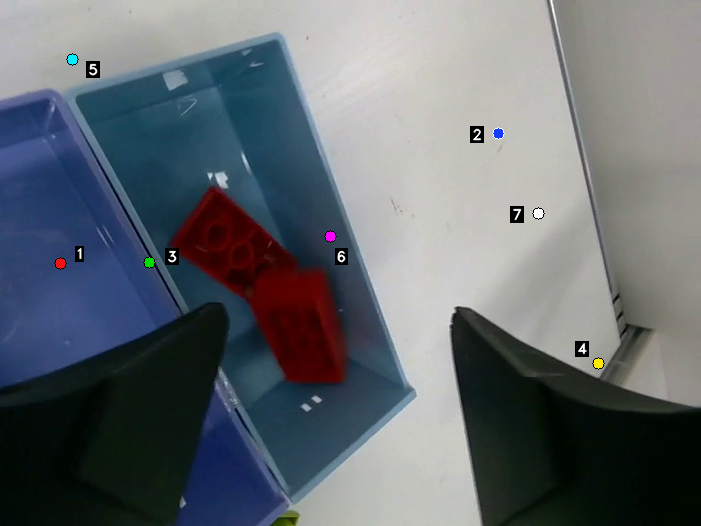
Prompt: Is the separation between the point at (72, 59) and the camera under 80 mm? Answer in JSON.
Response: {"value": false}

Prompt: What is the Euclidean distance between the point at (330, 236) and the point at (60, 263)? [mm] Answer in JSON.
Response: {"value_mm": 114}

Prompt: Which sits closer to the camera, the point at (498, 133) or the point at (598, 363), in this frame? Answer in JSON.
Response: {"value": "point at (498, 133)"}

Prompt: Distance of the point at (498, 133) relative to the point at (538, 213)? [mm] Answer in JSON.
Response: {"value_mm": 91}

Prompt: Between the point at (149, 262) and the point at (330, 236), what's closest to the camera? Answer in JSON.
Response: {"value": "point at (149, 262)"}

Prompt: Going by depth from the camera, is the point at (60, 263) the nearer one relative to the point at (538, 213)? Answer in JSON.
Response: {"value": true}

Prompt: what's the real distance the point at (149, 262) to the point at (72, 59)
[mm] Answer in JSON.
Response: {"value_mm": 105}

